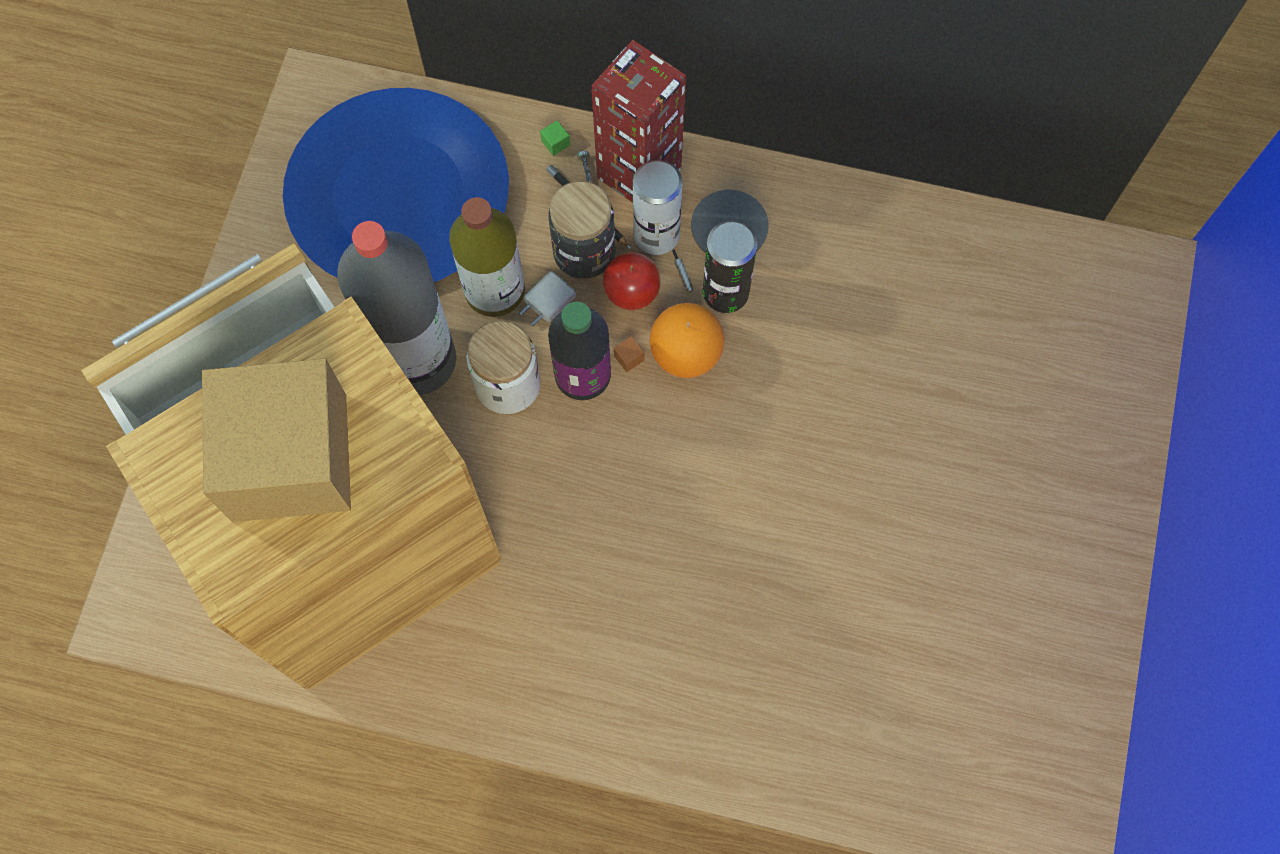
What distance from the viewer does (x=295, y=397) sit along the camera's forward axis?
3.892ft

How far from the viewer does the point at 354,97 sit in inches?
68.86

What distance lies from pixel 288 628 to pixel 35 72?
5.228 feet

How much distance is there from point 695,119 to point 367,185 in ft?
2.61

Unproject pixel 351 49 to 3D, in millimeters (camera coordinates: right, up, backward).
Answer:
(-492, 644, -2539)

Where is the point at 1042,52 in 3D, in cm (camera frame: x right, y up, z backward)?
(54.2, 50.4, -200.3)

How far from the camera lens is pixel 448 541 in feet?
4.62

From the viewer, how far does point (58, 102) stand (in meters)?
2.51

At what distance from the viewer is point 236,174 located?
246.4cm

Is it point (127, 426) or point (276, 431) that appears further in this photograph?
point (127, 426)

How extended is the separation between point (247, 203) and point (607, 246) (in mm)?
433

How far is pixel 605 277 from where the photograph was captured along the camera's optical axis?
64.96 inches

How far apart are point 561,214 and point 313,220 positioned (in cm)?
31.0

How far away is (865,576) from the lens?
158.5 centimetres

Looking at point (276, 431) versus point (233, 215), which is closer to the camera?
point (276, 431)

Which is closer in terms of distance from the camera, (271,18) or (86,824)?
(86,824)

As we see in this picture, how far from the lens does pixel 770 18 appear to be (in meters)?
2.08
